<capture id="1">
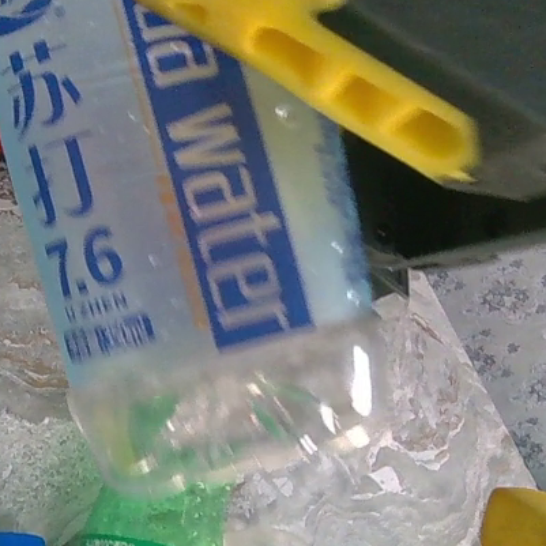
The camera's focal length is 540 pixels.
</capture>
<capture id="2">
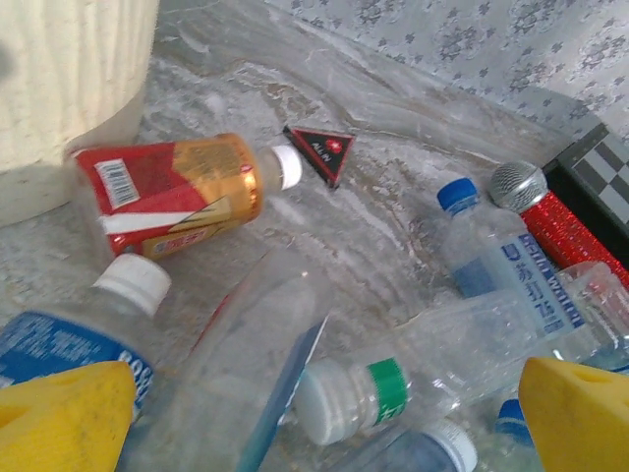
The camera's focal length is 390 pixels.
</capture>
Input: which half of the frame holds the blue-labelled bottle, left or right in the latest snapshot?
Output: right
